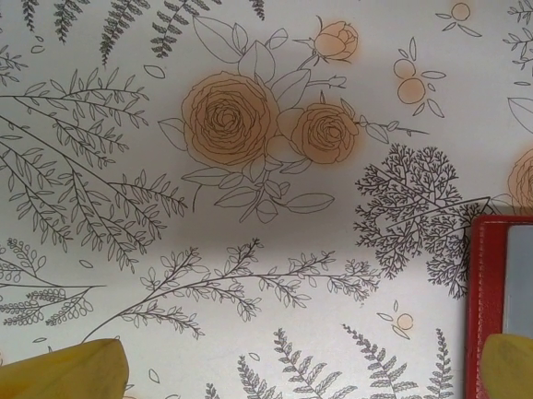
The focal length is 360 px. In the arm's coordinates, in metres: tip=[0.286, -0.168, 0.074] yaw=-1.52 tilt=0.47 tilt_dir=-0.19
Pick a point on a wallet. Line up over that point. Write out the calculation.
Wallet: pixel (528, 285)
Where the gripper would land: (285, 301)
Error right in the image ≈ 0.105 m
Error up in the image ≈ 0.005 m
Image right, in the arm's axes = (cos(yaw), sin(yaw)) = (cos(-1.52), sin(-1.52)) = (0.051, -0.999)
Image up, in the arm's axes = (-sin(yaw), cos(yaw)) = (0.999, 0.051)
Move = error right * image right + error up * image up = 0.105 * (0.051, -0.999) + 0.005 * (0.999, 0.051) = (0.010, -0.105) m
New position = tip + move = (0.286, -0.168) + (0.010, -0.105) = (0.296, -0.273) m
Distance to move = sqrt(0.010^2 + (-0.105)^2) = 0.105 m
Lined up already (within 0.02 m)? 0.105 >= 0.02, so no
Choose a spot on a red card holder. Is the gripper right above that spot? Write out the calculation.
Red card holder: pixel (490, 228)
Where the gripper would land: (285, 301)
Error right in the image ≈ 0.087 m
Error up in the image ≈ 0.030 m
Image right, in the arm's axes = (cos(yaw), sin(yaw)) = (cos(-1.52), sin(-1.52)) = (0.051, -0.999)
Image up, in the arm's axes = (-sin(yaw), cos(yaw)) = (0.999, 0.051)
Move = error right * image right + error up * image up = 0.087 * (0.051, -0.999) + 0.030 * (0.999, 0.051) = (0.034, -0.085) m
New position = tip + move = (0.286, -0.168) + (0.034, -0.085) = (0.320, -0.253) m
Distance to move = sqrt(0.034^2 + (-0.085)^2) = 0.092 m
Lined up (within 0.02 m)? 0.092 >= 0.02, so no
